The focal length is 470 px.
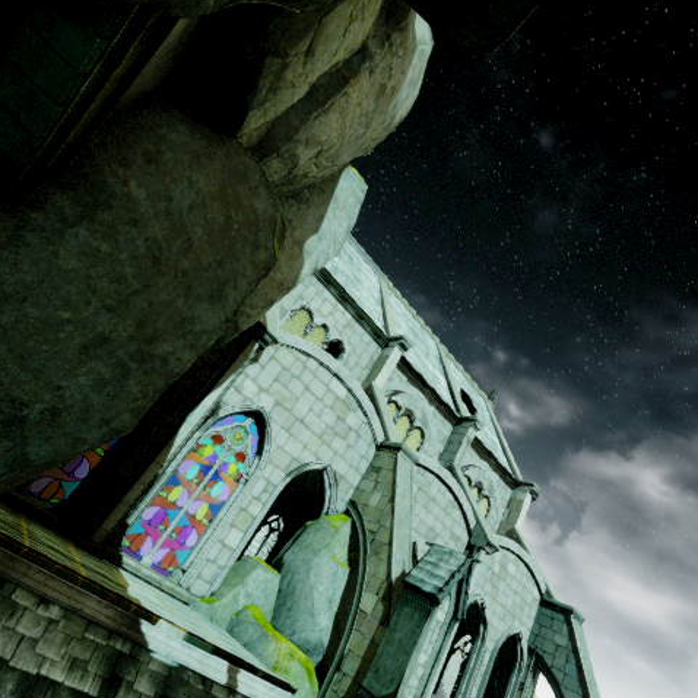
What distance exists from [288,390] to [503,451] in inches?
709

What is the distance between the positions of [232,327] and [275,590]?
26.0 ft

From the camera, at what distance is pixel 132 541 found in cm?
2488

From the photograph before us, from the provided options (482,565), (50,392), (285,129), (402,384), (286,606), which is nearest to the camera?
(50,392)

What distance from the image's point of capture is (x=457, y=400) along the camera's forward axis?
23911mm

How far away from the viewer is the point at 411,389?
21.4 meters

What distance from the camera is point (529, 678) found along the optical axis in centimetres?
1888

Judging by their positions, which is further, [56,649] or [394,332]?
[394,332]

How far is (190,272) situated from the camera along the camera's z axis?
18.6ft

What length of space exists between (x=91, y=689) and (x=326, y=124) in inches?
385

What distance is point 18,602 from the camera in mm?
7563

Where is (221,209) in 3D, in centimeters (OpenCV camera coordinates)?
(-156, -173, 582)

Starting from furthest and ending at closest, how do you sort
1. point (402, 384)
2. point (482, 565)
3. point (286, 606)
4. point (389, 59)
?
point (402, 384), point (482, 565), point (286, 606), point (389, 59)

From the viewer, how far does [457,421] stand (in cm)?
2297

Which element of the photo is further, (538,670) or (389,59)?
(538,670)

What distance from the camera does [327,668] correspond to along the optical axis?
38.7ft

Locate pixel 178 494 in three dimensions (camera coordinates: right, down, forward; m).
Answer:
(-14.06, 12.10, 40.43)

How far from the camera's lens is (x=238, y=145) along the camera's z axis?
5.93m

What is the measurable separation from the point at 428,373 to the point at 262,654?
15160 millimetres

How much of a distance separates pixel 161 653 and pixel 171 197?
810 centimetres

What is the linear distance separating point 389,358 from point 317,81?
1316 centimetres

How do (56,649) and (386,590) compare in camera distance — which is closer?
(56,649)

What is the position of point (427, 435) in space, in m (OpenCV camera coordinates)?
(3.73, 4.03, 21.80)
